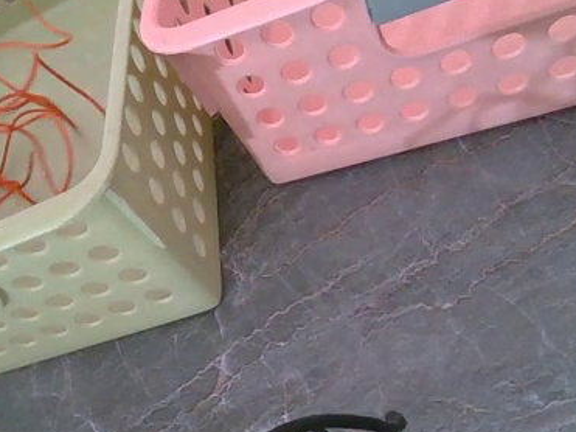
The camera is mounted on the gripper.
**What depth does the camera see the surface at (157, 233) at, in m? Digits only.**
0.174

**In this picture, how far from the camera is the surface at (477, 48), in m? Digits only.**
0.182

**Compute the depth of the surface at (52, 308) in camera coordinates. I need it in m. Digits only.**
0.195

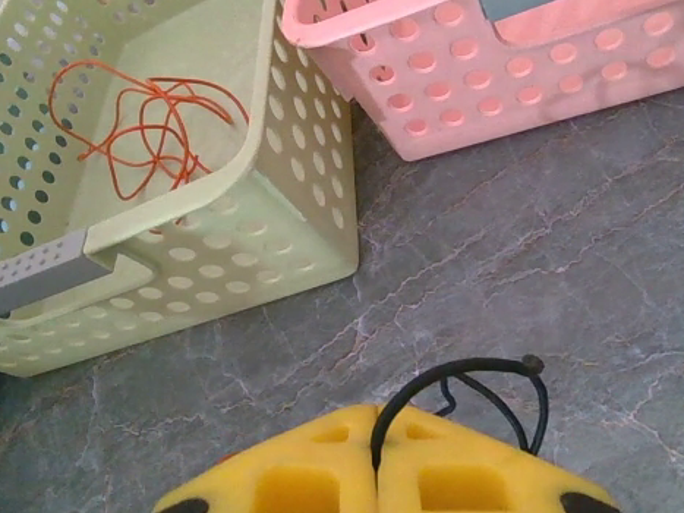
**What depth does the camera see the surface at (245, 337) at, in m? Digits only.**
0.243

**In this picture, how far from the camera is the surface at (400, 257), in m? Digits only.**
0.223

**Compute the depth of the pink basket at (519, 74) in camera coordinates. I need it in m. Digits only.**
0.189

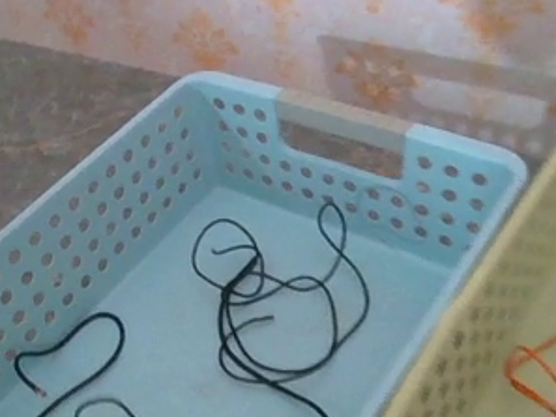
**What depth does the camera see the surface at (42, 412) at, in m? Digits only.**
0.368

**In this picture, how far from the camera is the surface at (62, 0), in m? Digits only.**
0.620

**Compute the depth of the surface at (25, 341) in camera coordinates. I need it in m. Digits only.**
0.384

